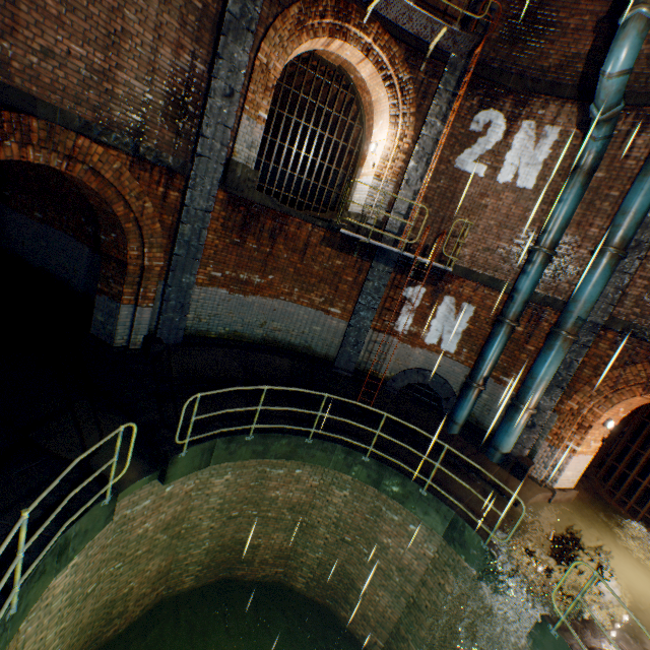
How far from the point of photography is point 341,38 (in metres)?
8.02

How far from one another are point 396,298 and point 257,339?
4562 mm

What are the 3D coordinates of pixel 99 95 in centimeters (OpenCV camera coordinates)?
(-393, -398, 565)

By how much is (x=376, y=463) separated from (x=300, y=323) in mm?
4710

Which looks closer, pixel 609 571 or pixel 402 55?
pixel 609 571

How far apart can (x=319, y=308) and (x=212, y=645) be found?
420 inches

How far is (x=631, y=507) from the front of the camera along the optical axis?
9328 millimetres

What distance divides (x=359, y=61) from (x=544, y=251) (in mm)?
6967

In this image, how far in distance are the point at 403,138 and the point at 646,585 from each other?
12.0 m

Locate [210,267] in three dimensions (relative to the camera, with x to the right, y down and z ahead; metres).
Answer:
(-3.03, -1.52, 8.61)

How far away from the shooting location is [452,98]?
8.70 m

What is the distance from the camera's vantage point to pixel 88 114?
563 centimetres

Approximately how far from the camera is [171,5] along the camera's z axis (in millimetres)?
5945

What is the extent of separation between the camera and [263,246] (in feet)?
29.9

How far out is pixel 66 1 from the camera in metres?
4.86

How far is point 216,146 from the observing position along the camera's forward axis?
7.34 metres

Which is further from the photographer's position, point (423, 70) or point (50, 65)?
point (423, 70)

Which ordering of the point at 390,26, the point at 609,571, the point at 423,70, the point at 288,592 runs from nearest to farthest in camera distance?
the point at 609,571 < the point at 390,26 < the point at 423,70 < the point at 288,592

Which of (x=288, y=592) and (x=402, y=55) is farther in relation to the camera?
(x=288, y=592)

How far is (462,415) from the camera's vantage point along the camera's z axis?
9.59 m

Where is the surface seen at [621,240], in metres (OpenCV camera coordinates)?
(6.77, -1.94, 7.43)

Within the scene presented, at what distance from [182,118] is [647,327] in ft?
37.0

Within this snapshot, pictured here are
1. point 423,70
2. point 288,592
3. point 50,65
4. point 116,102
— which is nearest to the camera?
point 50,65
